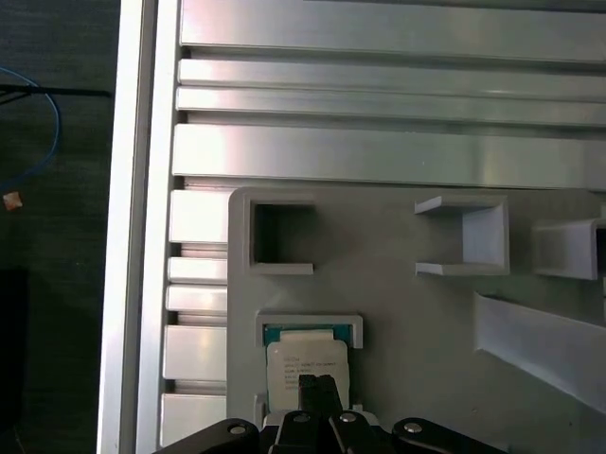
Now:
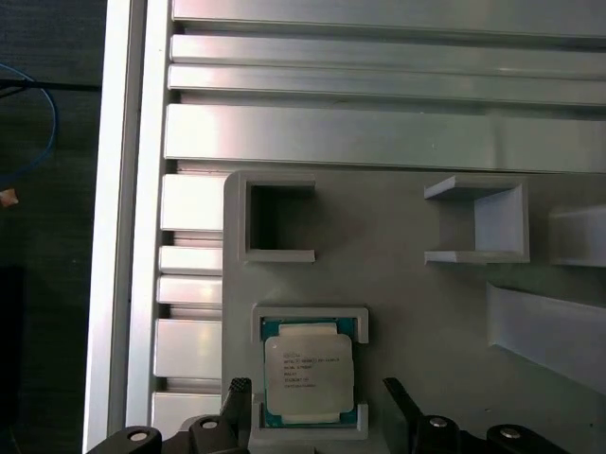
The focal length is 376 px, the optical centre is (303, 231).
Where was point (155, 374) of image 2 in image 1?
[164, 376]
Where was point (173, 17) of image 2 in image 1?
[181, 43]
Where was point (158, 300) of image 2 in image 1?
[167, 307]
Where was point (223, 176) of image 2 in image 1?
[228, 191]
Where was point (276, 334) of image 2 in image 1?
[278, 340]
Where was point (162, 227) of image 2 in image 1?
[171, 239]
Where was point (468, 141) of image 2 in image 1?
[457, 159]
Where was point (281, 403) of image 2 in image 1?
[282, 403]
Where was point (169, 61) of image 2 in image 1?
[177, 84]
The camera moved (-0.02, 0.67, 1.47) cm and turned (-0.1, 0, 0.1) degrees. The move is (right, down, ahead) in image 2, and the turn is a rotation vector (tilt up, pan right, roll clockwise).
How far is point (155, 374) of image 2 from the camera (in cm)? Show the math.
In image 1: (164, 376)
Lens distortion: small
With the camera's turn undone = (164, 376) rotated by (0.1, 0, -0.1) degrees = (164, 375)
Shift in x = 164 - 155 = 9 px, too small to triangulate
Depth by eye ≈ 20.2 cm
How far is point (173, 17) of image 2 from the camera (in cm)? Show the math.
In image 1: (181, 43)
Lens distortion: small
With the camera's turn undone = (181, 43) rotated by (0.1, 0, -0.1) degrees = (181, 42)
Shift in y = 42 - 17 = 25 px
Pixels from centre = 42 - 231 = -189 px
Depth = (focal length · move down - pixels from centre · move ahead) / shift = (376 · 0.67 - (-189) · 1.47) / 25 = (251.92 - (-277.83)) / 25 = 529.75 / 25 = 21.2 cm
